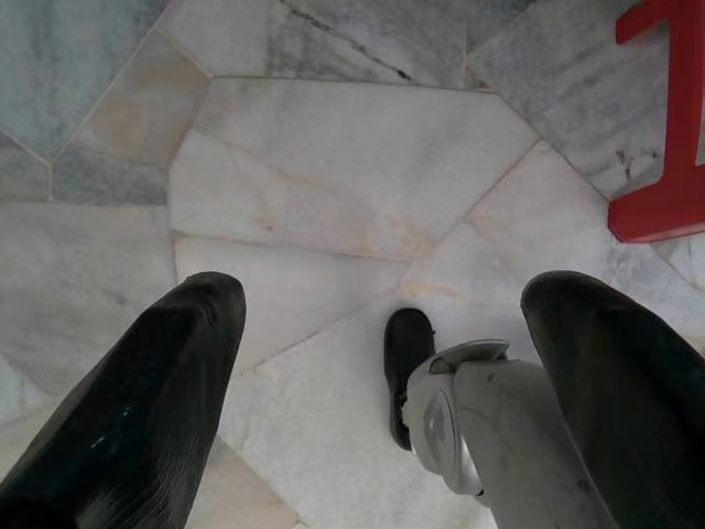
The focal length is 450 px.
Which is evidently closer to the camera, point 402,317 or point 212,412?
point 212,412

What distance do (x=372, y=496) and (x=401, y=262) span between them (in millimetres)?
334

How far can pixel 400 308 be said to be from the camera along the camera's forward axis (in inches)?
25.09

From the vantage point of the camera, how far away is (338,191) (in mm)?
641

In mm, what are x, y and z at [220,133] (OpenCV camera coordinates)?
(-199, -190, 643)

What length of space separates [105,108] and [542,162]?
2.100ft

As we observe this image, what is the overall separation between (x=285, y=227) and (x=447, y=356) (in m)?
0.363

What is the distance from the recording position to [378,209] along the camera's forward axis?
2.100ft

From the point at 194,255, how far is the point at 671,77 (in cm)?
66.2

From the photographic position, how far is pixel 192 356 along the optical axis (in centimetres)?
6.8

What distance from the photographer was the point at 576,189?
0.642m

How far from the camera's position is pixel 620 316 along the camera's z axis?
7.4cm

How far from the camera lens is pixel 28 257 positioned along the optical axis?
641mm

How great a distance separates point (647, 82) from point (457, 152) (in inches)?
11.56

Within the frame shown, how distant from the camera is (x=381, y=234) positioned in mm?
640

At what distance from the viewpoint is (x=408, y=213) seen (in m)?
0.640

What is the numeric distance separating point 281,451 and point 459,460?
1.314 ft

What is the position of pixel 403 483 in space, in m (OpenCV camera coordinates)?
(0.065, 0.309, 0.632)

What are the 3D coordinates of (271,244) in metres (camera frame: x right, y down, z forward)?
(-0.124, -0.031, 0.640)

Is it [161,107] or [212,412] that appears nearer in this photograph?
[212,412]
